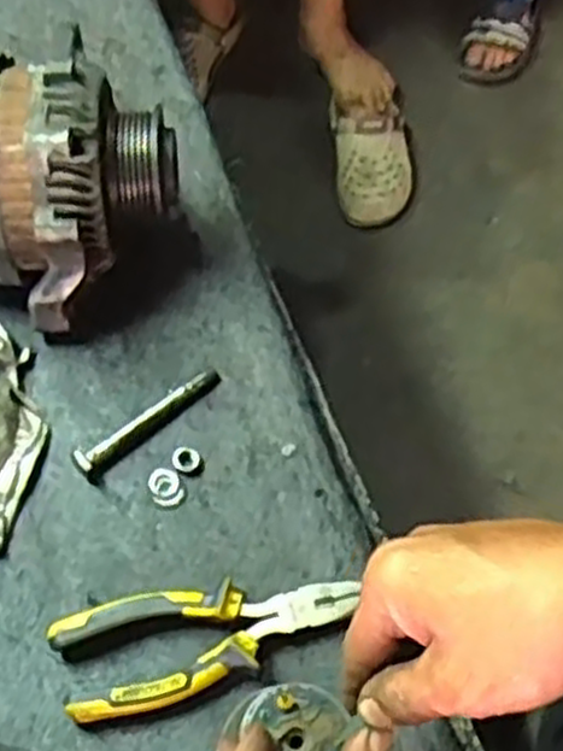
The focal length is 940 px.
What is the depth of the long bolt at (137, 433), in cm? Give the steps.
Edge pixels: (77, 469), (221, 380)
Actual size ≈ 10.0 cm
Apparent size = √((221 − 77)² + (469 − 380)²) = 169 px
Depth = focal length × actual size / apparent size = 940 × 10.0 / 169 = 55.6 cm
